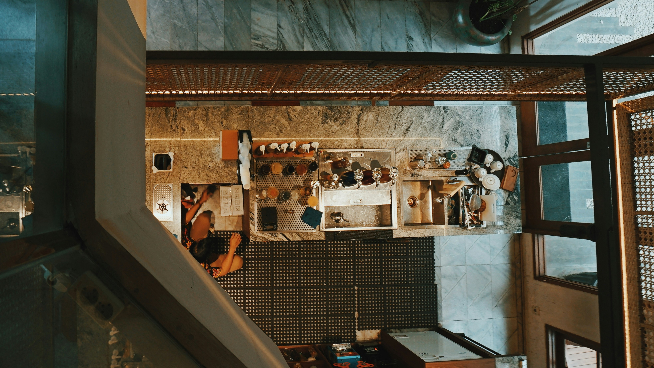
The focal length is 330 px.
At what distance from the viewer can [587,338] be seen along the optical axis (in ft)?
11.9

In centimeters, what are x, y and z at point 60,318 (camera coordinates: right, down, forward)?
(-34, 17, 42)

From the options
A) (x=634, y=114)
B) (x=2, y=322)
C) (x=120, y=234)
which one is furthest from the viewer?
(x=634, y=114)

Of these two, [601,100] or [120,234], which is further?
[601,100]

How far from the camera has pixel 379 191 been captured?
143 inches

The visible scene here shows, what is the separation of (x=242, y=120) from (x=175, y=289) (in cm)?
318

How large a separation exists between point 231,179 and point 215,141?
449 mm

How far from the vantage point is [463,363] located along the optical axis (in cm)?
319

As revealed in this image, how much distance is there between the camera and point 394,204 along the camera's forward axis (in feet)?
12.0

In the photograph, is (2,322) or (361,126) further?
(361,126)

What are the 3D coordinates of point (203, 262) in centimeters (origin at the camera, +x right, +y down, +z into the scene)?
(-138, 88, 364)

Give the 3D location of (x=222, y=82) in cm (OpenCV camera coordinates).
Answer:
(-65, -64, 204)

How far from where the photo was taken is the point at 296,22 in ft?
14.1

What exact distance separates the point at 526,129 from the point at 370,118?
7.63 feet

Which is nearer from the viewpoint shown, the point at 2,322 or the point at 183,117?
the point at 2,322

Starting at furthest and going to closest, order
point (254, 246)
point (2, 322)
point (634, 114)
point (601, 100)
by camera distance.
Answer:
1. point (254, 246)
2. point (634, 114)
3. point (601, 100)
4. point (2, 322)

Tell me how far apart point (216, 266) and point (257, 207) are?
86 cm

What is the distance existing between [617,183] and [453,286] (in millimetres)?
2199

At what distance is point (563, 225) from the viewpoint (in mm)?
2023

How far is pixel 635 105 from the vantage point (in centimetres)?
251

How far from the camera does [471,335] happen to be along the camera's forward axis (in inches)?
172

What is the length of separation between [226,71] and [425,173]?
258cm

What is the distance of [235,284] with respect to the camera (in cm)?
387
